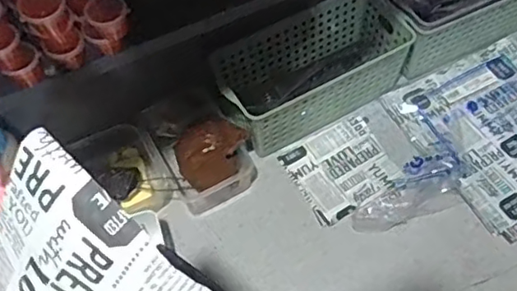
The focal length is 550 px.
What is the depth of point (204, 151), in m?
0.741
